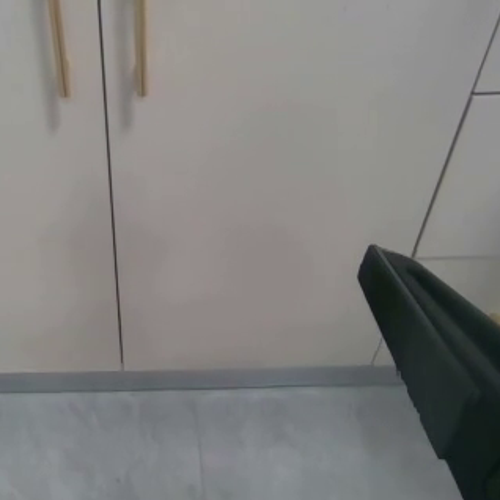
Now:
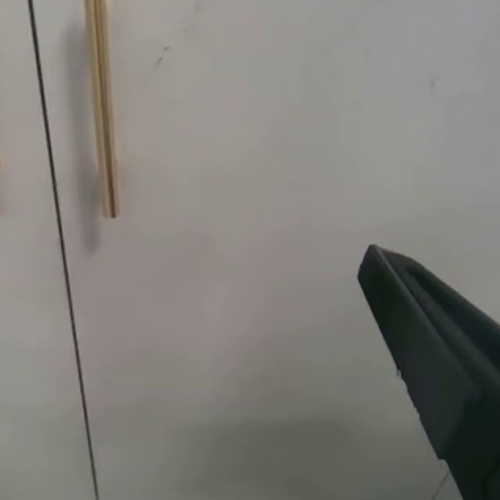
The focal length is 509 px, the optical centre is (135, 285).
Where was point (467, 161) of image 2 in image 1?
[359, 58]
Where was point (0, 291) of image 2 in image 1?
[65, 156]
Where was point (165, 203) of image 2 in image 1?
[174, 88]
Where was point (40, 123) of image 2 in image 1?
[99, 33]
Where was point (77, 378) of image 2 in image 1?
[112, 229]
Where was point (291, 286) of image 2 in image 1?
[256, 151]
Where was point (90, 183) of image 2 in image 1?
[127, 74]
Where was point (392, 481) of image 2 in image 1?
[343, 332]
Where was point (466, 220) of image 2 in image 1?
[365, 101]
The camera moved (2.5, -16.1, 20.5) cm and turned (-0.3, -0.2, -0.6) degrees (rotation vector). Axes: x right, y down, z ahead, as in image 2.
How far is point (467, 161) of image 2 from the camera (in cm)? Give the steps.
Match in image 1: (359, 58)
Lens distortion: too large to triangulate
Depth ≈ 32.7 cm
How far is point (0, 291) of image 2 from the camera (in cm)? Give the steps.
Match in image 1: (65, 156)
Lens distortion: small
Without the rotation = (65, 156) rotated by (0.3, 0.2, 0.6) degrees = (68, 153)
Parallax in y = 153 − 291 = -138 px
Pixels from centre = 153 − 285 = -132 px
Depth = (focal length × move down − pixels from centre × move ahead) / parallax = (509 × (-16.1) − (-132) × 20.5) / (-138) = (-8194.9 − (-2706)) / (-138) = -5488.9 / (-138) = 39.8 cm
